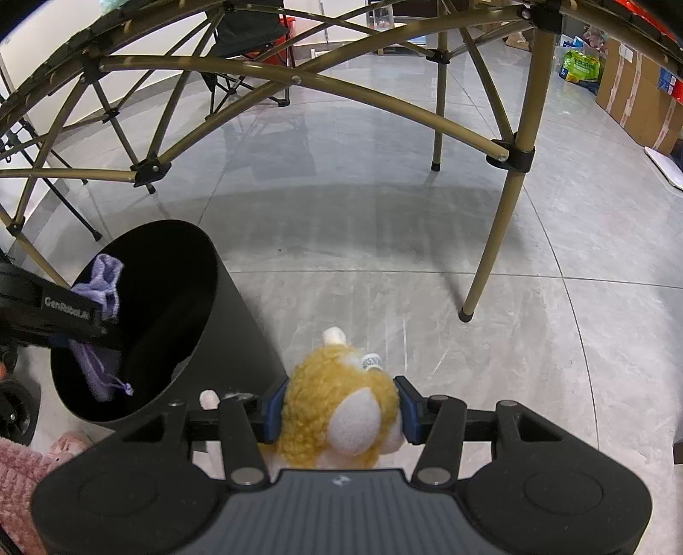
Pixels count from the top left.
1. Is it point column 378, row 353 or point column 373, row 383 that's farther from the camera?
point column 378, row 353
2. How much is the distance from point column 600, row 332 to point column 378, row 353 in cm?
44.2 cm
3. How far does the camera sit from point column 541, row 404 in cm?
41.5 cm
